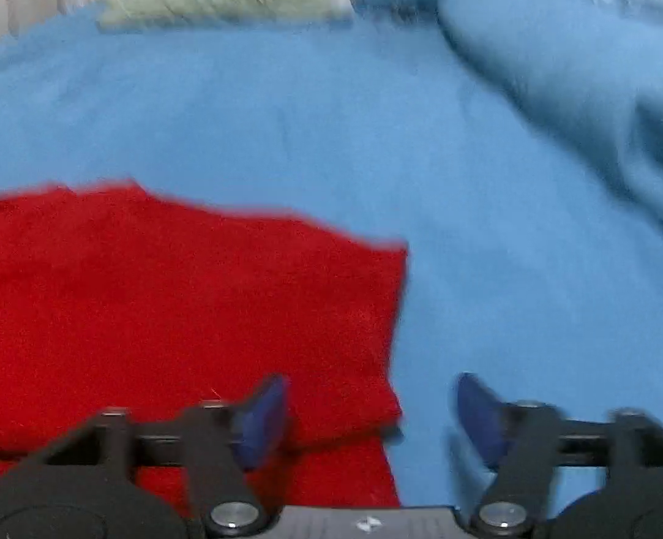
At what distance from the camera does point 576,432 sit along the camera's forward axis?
0.079 m

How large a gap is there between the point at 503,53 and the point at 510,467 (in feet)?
2.101

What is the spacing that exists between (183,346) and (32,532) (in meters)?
0.136

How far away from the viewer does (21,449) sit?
142mm

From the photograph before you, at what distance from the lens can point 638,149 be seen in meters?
0.330

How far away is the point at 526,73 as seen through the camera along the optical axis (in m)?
0.497

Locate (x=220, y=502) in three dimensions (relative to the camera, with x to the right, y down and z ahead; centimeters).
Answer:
(-1.8, 3.6, 6.3)

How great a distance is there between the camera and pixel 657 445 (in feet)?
0.229

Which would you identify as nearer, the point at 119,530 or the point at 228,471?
the point at 119,530

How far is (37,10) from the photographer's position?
1285mm

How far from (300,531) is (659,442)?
72mm

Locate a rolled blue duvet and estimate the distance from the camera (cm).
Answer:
(636,100), 31.8 cm

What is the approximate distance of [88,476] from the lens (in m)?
0.063

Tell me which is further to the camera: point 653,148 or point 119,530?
point 653,148

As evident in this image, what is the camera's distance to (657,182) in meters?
0.324

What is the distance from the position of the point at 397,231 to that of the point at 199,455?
0.261 m

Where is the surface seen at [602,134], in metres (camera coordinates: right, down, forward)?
(0.250, -0.131, 0.361)

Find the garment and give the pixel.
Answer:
[116, 314]
